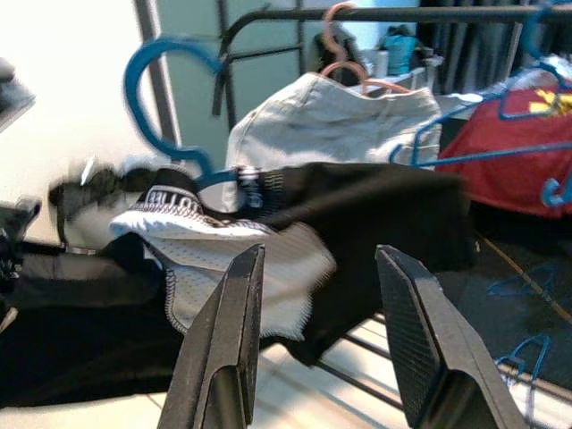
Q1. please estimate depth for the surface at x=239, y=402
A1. 6.9 cm

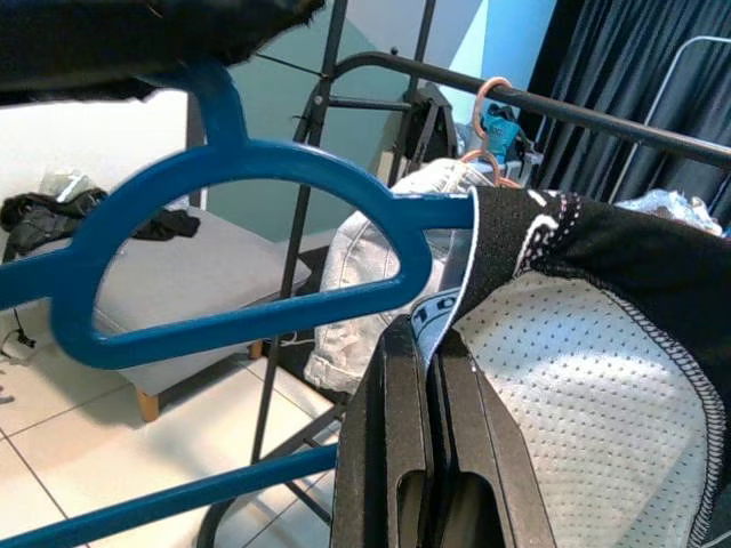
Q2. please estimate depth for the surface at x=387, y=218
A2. 13.1 cm

